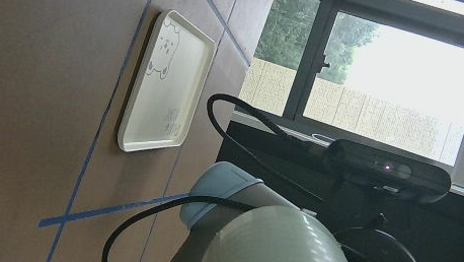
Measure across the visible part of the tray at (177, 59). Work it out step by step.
Actual size ≈ 22.6 cm
Edge pixels: (146, 149), (190, 22)
Size in the image = sqrt((190 - 146)^2 + (149 - 22)^2) = 134 px
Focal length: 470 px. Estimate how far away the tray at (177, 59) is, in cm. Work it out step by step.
Distance = focal length * actual size / size in the image = 470 * 22.6 / 134 = 79.3 cm
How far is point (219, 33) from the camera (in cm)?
100.3
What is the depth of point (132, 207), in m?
0.84
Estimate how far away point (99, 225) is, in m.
0.72
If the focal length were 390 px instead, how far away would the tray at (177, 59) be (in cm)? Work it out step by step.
Distance = focal length * actual size / size in the image = 390 * 22.6 / 134 = 65.8 cm
